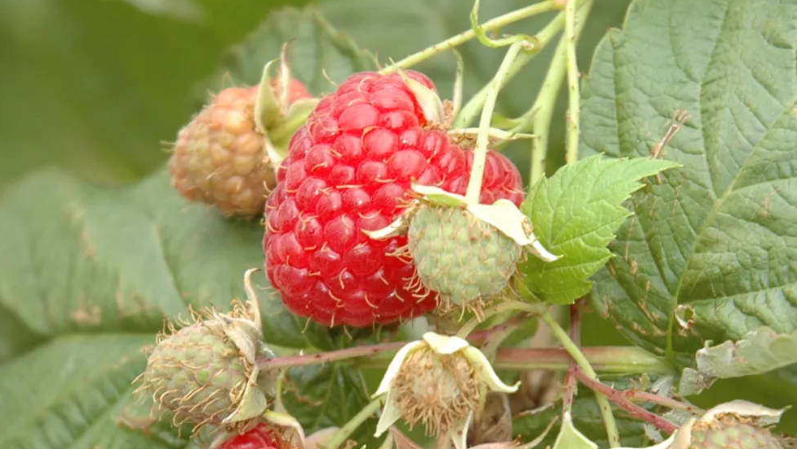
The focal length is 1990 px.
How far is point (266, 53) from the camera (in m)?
0.21
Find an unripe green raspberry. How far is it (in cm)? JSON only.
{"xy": [227, 153], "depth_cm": 19.0}
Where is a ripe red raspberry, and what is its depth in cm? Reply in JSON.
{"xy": [362, 200], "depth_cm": 17.2}
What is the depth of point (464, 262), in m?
0.16
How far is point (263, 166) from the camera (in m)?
0.19
